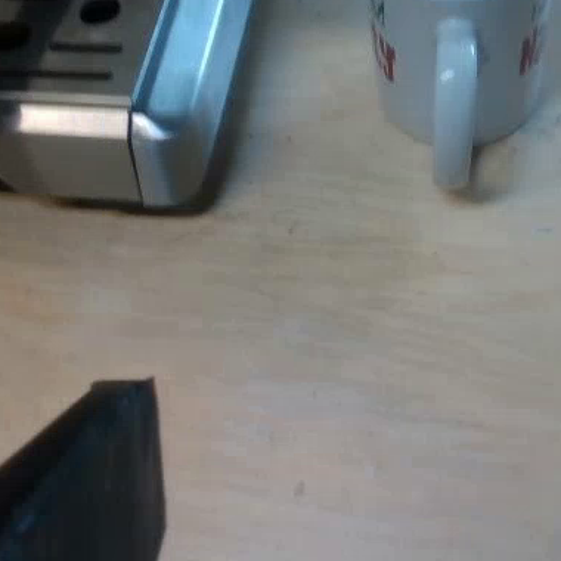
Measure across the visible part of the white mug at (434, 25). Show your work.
Actual size ≈ 7.8 cm
Endpoints: (369, 19), (546, 36)
Size in the image = √((546 − 369)² + (36 − 19)²) = 178 px
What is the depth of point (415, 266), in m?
0.397
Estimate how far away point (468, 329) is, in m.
0.378
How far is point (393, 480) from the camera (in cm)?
34.5
